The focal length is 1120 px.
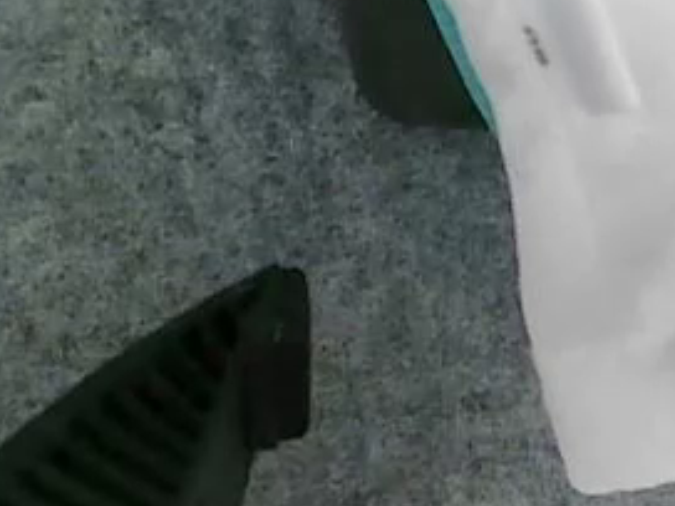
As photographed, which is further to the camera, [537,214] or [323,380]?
[323,380]

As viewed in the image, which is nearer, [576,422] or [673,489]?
[576,422]

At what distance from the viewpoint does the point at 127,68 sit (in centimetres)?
16.6

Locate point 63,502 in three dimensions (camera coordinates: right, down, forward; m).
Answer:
(-0.022, 0.020, 0.096)

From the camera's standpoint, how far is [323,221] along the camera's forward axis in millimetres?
176

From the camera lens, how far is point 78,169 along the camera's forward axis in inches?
6.72

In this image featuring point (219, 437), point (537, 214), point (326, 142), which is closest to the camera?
point (219, 437)

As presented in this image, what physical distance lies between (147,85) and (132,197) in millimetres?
18

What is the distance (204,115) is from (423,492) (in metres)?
0.073

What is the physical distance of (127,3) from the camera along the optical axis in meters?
0.163

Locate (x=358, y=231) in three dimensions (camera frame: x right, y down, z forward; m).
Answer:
(0.003, -0.003, 0.177)

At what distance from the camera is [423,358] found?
0.185 metres

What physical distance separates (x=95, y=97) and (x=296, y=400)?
0.067 metres

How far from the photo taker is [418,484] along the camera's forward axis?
19.2 centimetres

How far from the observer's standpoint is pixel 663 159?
5.10 inches

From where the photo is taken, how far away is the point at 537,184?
0.448ft

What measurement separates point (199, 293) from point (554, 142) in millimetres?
69

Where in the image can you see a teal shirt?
[447,33]
